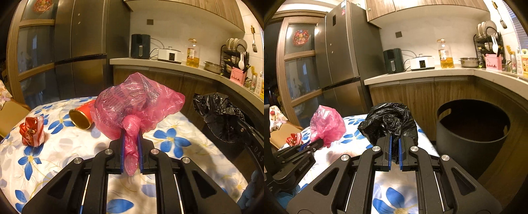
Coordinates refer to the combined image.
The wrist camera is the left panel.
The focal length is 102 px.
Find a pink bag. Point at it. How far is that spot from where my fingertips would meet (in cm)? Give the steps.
Where the fingertips would meet: pixel (131, 134), depth ~ 13.1 cm
Pink bag: pixel (137, 102), depth ~ 11.6 cm
Ahead = object depth - fingertip depth = 11.6 - 13.1 = -1.5 cm
Right of the fingertips ~ 0.7 cm
Down from the fingertips ~ -4.1 cm
Total distance = sqrt(ahead**2 + right**2 + down**2) = sqrt((-1.5)**2 + 0.7**2 + (-4.1)**2) = 4.4 cm
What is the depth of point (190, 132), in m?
0.268
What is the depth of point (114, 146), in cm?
8.4
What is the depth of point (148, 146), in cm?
8.2
